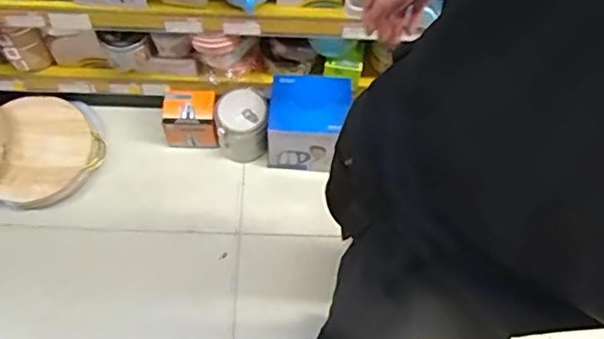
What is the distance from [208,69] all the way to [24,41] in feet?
1.462

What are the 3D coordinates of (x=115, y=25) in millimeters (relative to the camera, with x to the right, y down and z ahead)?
(-425, -329, 1302)

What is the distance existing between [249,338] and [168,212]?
40.2 centimetres

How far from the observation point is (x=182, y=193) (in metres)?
1.547

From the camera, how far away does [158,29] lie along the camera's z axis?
132.3 centimetres

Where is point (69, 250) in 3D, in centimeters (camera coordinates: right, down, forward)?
(-57.8, 20.2, 141.0)

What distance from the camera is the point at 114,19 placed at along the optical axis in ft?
4.228

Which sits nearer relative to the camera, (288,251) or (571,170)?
(571,170)

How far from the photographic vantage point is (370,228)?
617mm

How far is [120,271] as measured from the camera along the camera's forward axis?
4.712 feet

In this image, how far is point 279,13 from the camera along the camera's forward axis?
1318mm

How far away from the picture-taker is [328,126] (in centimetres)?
141.9

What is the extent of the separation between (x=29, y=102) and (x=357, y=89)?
0.862m

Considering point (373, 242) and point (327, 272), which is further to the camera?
point (327, 272)

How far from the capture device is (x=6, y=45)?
1348 millimetres

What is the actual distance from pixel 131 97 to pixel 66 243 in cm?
41.9

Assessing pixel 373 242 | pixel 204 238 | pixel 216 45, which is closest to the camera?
pixel 373 242

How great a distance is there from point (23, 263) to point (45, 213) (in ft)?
0.447

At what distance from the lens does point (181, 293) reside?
1.455 meters

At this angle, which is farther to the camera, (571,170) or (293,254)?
(293,254)

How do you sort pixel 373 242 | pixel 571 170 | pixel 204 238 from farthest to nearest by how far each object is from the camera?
pixel 204 238 → pixel 373 242 → pixel 571 170

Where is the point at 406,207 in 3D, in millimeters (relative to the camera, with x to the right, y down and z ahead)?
(89, 32, 492)

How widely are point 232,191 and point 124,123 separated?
1.143 ft
